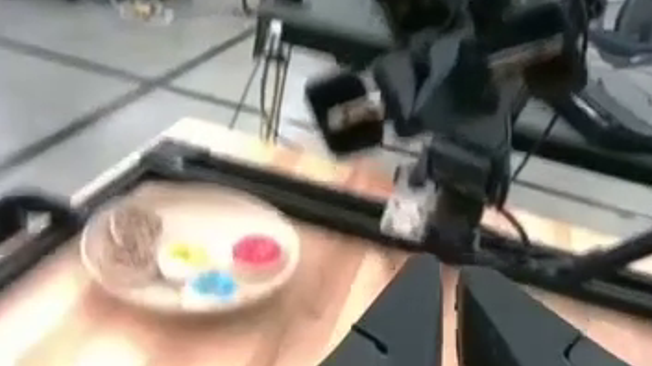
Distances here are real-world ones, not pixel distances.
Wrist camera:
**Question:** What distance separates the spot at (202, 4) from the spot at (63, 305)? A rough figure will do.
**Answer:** Approximately 4.41 meters

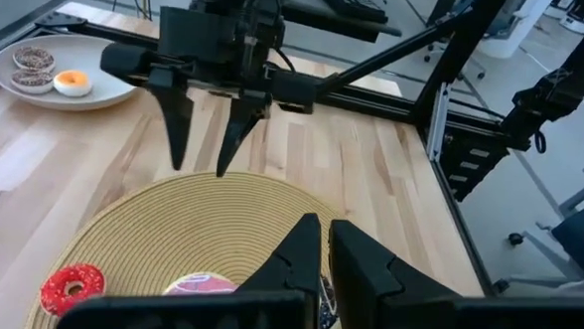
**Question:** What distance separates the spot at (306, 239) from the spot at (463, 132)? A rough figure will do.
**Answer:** Approximately 0.71 meters

